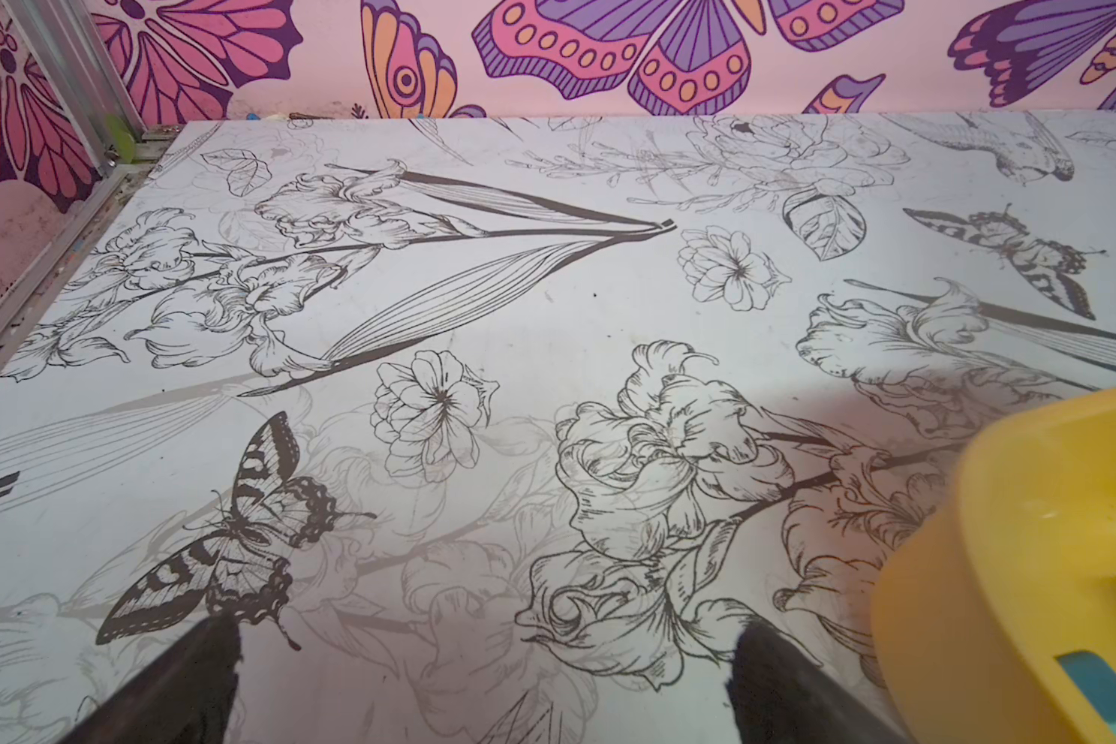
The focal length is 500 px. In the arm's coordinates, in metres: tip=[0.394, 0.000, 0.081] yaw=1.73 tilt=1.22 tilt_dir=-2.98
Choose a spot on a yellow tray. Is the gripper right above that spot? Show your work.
Yellow tray: at (1072, 550)
Spot straight below the gripper: (500, 731)
Offset right in the image ≈ 0.199 m
Offset up in the image ≈ 0.046 m
Image right, in the arm's axes = (cos(yaw), sin(yaw)) = (cos(1.73), sin(1.73)) = (-0.159, 0.987)
Image up, in the arm's axes = (-sin(yaw), cos(yaw)) = (-0.987, -0.159)
Move = offset right · image right + offset up · image up = 0.199 · (-0.159, 0.987) + 0.046 · (-0.987, -0.159) = (-0.077, 0.189) m
Target = tip + move = (0.394, 0.000) + (-0.077, 0.189) = (0.317, 0.189) m
Distance to move = √((-0.077)² + 0.189²) = 0.204 m
Lined up (within 0.02 m)? 0.204 ≥ 0.02, so no
